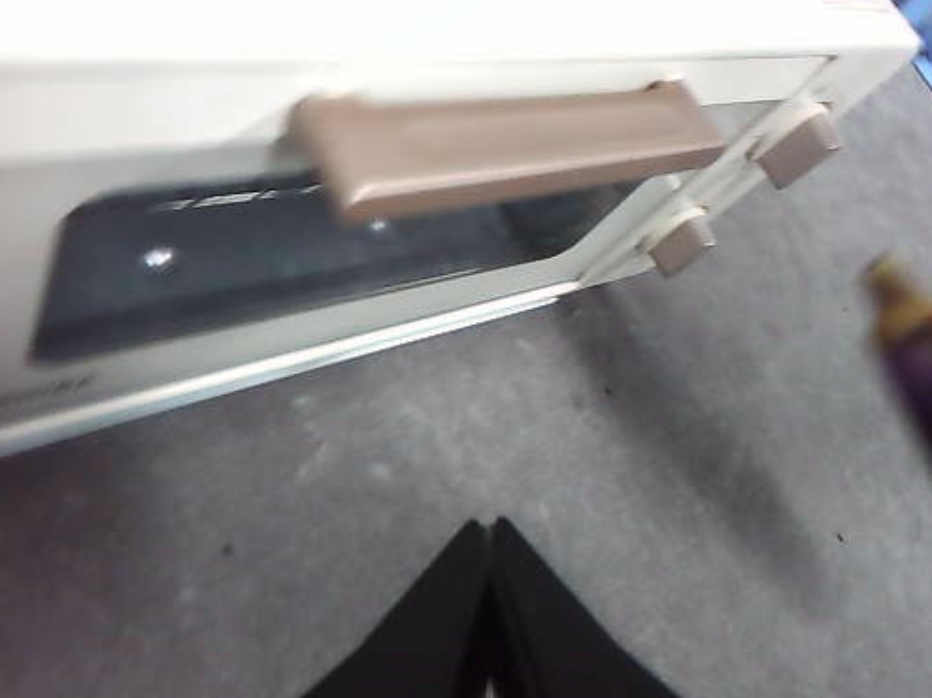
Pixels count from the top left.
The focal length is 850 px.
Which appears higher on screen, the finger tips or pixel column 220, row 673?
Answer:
The finger tips
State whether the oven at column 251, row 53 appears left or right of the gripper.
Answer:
Left
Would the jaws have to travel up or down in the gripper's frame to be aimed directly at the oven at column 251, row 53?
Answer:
Up
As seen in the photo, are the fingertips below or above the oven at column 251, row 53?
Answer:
Below
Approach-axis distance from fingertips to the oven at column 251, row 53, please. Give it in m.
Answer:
0.069 m
